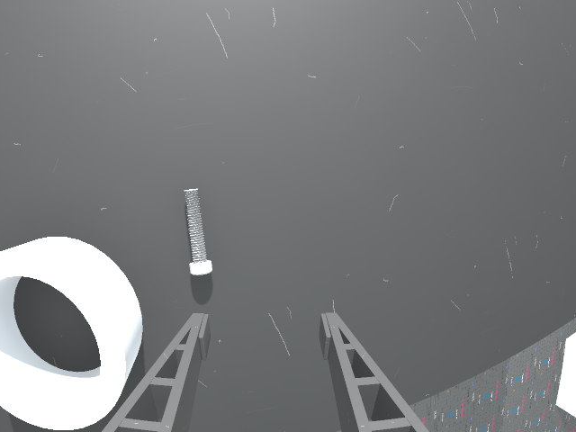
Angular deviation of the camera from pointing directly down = 12°
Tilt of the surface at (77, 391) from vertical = 0°
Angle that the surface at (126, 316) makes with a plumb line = 0°
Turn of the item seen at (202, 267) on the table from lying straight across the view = 84°
